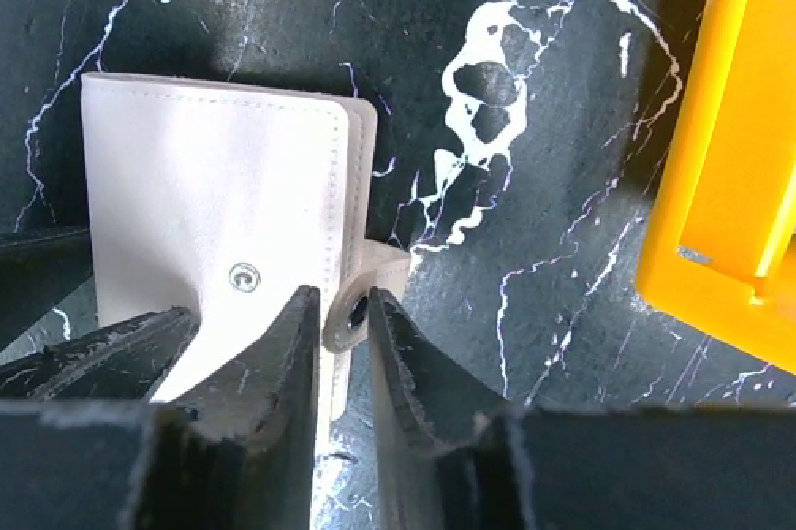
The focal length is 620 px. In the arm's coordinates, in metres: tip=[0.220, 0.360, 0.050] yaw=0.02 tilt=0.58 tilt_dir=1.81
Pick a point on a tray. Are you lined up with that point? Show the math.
Tray: at (727, 157)
Where the gripper would land: (352, 288)
Offset right in the image ≈ 0.082 m
Offset up in the image ≈ 0.037 m
Image right, in the arm's axes = (cos(yaw), sin(yaw)) = (cos(0.02), sin(0.02)) = (1.000, 0.020)
Image up, in the arm's axes = (-sin(yaw), cos(yaw)) = (-0.020, 1.000)
Move = offset right × image right + offset up × image up = 0.082 × (1.000, 0.020) + 0.037 × (-0.020, 1.000) = (0.081, 0.039) m
New position = tip + move = (0.220, 0.360) + (0.081, 0.039) = (0.301, 0.399) m
Distance to move = √(0.081² + 0.039²) = 0.090 m
Lined up (within 0.02 m)? 0.090 ≥ 0.02, so no
